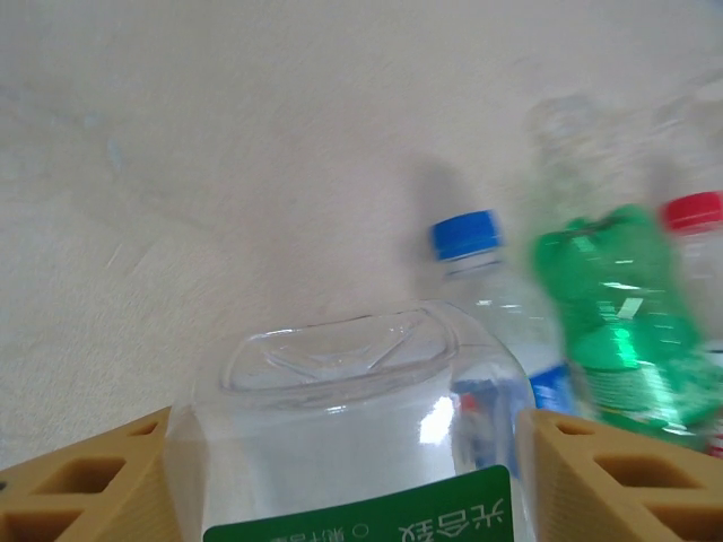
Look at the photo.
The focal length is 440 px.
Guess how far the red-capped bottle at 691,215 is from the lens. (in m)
0.251m
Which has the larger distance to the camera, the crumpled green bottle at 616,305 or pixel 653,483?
the crumpled green bottle at 616,305
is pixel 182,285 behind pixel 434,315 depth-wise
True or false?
false
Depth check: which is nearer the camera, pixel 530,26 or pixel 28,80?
pixel 28,80
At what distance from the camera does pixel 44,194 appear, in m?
0.174m
